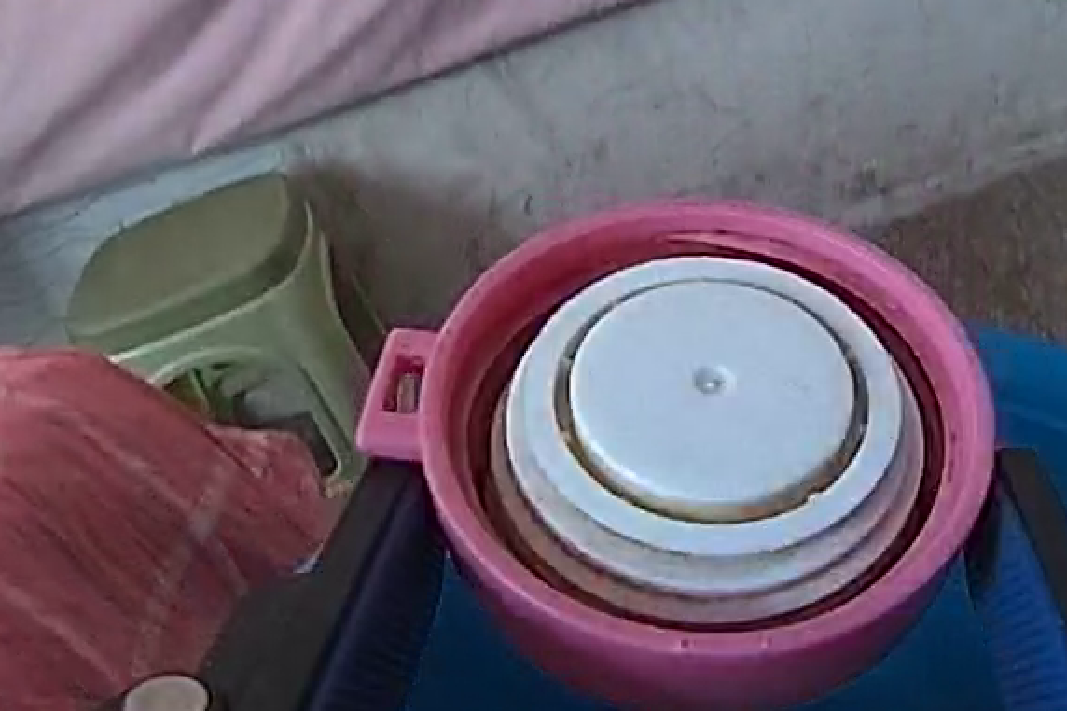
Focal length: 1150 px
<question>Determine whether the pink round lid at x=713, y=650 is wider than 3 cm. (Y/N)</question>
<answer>Y</answer>
